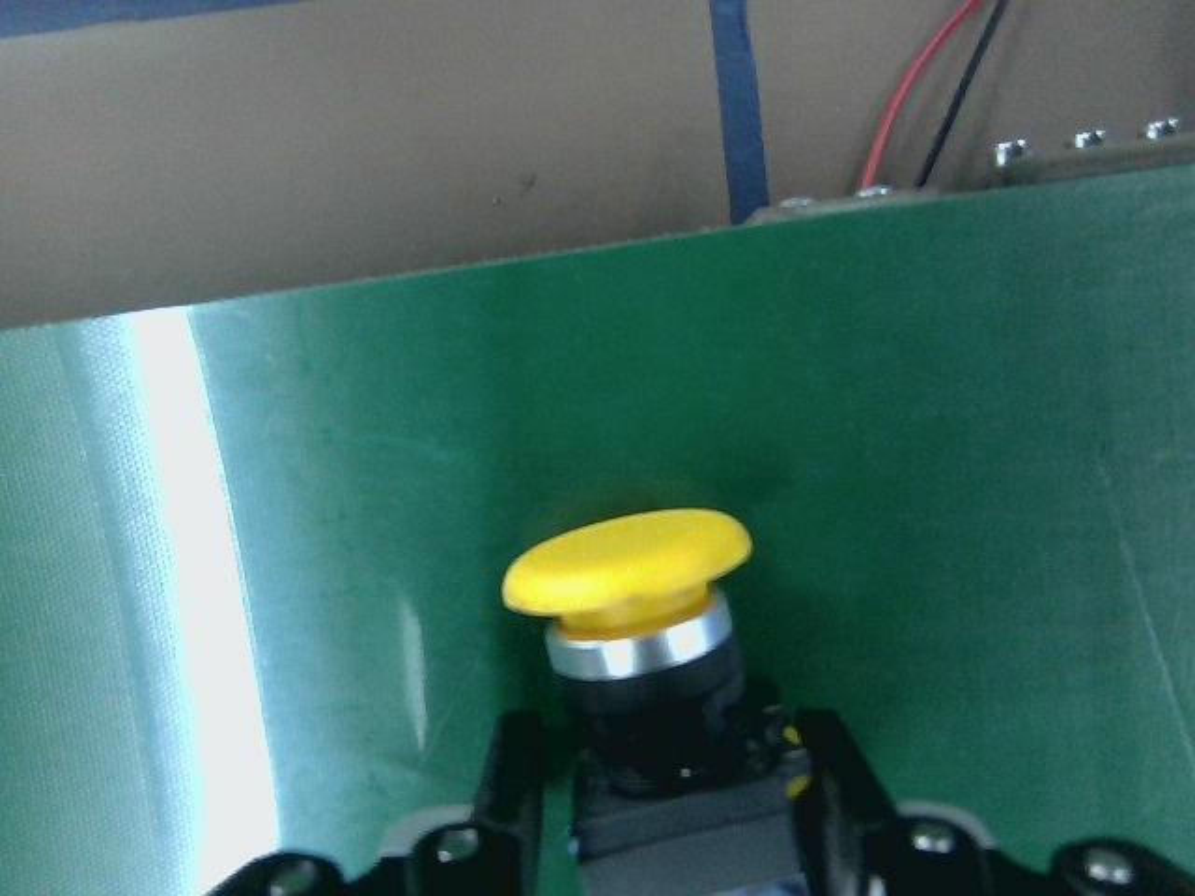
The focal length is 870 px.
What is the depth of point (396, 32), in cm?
22.1
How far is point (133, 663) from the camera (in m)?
0.16
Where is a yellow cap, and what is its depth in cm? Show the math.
Pixel: (624, 577)
Edge pixels: (504, 601), (749, 552)
Size in pixels = √((749 - 504)² + (601 - 552)²) = 250 px
Physical size ≈ 4.1 cm
Distance = focal length · physical size / size in pixels = 870 · 4.1 / 250 = 14.3 cm
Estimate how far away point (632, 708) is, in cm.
13.6
